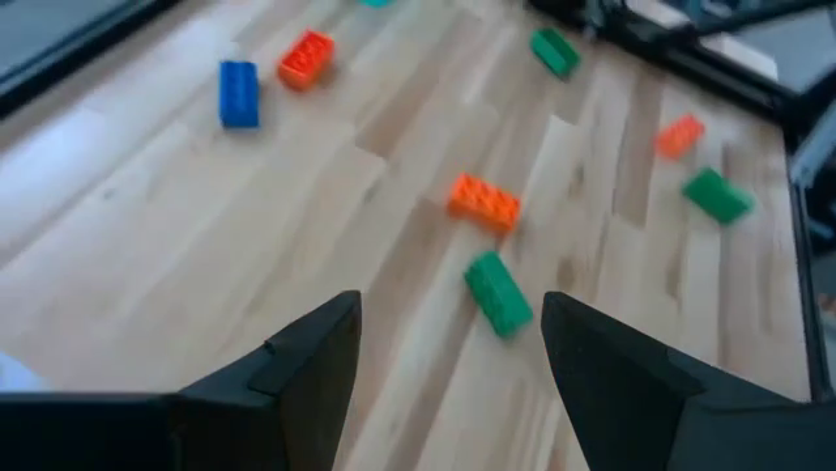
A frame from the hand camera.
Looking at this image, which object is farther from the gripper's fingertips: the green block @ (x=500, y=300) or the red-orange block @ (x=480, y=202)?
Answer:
the red-orange block
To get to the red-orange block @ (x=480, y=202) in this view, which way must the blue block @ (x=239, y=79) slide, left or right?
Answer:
right
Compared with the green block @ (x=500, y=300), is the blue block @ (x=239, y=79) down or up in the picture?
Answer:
up
